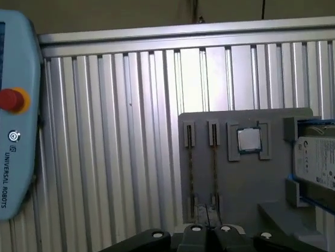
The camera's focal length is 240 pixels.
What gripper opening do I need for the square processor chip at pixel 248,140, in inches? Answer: 1.3 inches
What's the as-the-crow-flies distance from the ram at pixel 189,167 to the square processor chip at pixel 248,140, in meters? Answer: 0.097 meters
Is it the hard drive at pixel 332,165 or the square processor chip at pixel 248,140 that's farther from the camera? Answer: the square processor chip
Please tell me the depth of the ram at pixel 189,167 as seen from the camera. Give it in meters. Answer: 0.361 meters
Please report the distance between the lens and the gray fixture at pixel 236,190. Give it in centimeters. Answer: 36.4 centimeters
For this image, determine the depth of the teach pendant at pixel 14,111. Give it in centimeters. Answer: 32.6 centimeters
